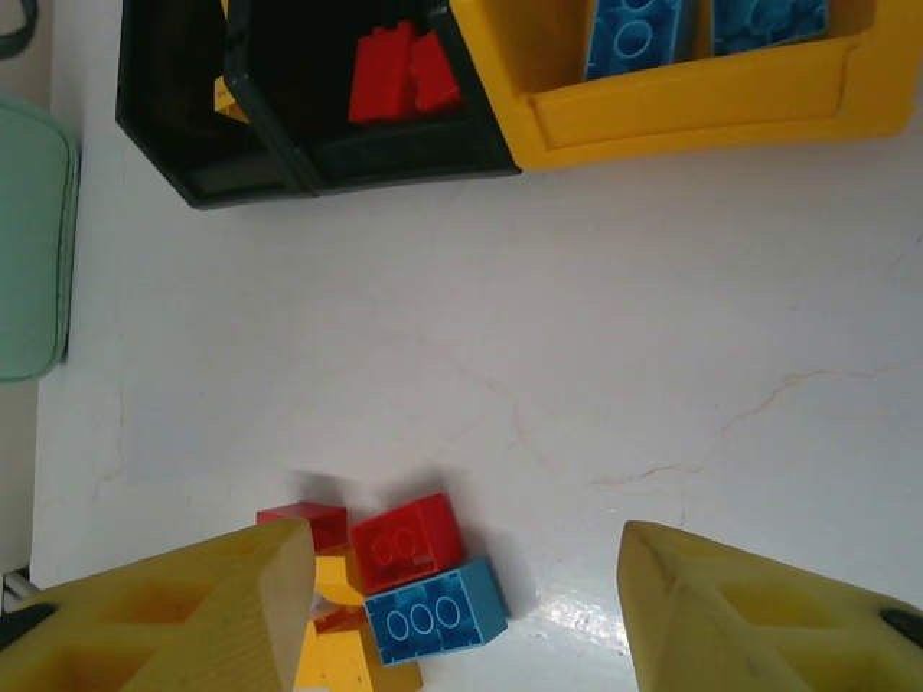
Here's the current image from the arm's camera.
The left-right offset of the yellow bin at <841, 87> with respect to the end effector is 9.9 centimetres to the right.
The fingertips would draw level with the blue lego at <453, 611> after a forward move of 9.6 centimetres.
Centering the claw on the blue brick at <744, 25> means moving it 9.3 centimetres to the right and 8.4 centimetres up.
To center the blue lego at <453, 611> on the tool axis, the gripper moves 0.5 centimetres to the left and 13.8 centimetres down.
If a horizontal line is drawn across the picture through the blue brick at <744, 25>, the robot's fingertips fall below it.
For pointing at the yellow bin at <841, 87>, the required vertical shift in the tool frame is up.
